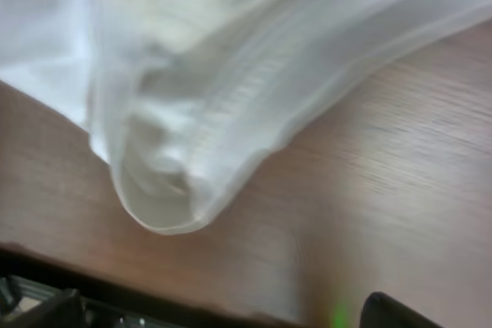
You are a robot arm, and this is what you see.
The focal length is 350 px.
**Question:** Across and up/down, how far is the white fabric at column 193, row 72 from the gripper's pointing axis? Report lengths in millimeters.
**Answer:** left by 13 mm and up by 50 mm

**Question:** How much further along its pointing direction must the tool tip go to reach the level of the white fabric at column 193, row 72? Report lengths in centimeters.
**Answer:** 9.2 cm

